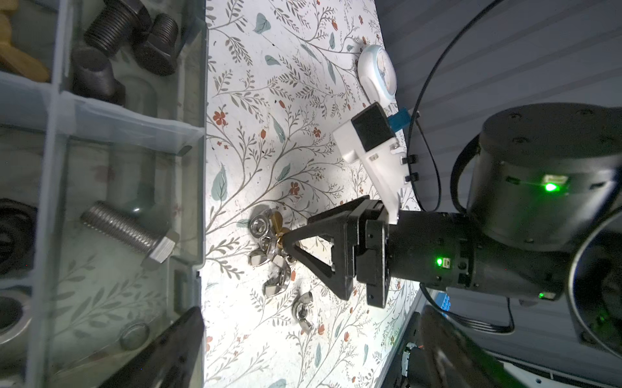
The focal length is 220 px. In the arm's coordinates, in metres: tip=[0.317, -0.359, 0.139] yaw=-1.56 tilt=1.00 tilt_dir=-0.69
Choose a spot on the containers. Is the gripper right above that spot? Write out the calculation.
Containers: at (100, 285)
Going straight down, the gripper lands at: (200, 288)
Gap right in the picture ≈ -0.061 m
Gap up in the picture ≈ 0.009 m
Picture right, in the arm's axes = (cos(yaw), sin(yaw)) = (cos(-1.56), sin(-1.56)) = (0.011, -1.000)
Picture up, in the arm's axes = (-sin(yaw), cos(yaw)) = (1.000, 0.011)
Move = gap right * picture right + gap up * picture up = -0.061 * (0.011, -1.000) + 0.009 * (1.000, 0.011) = (0.008, 0.061) m
New position = tip + move = (0.317, -0.359) + (0.008, 0.061) = (0.325, -0.298) m
Distance to move = sqrt(0.008^2 + 0.061^2) = 0.062 m
Lined up (within 0.02 m)? 0.062 >= 0.02, so no
